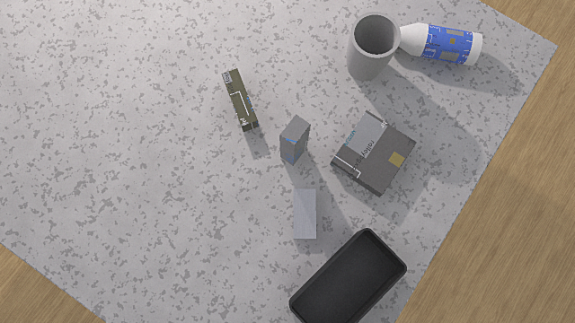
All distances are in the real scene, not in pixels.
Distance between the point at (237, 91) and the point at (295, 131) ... 15 centimeters
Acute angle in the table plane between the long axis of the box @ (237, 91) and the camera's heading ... 22°
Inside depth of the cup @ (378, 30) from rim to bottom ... 10 centimeters
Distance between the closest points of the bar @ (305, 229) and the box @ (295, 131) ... 4 centimeters
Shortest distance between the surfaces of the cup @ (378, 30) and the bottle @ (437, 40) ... 1 centimeter
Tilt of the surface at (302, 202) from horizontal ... 0°
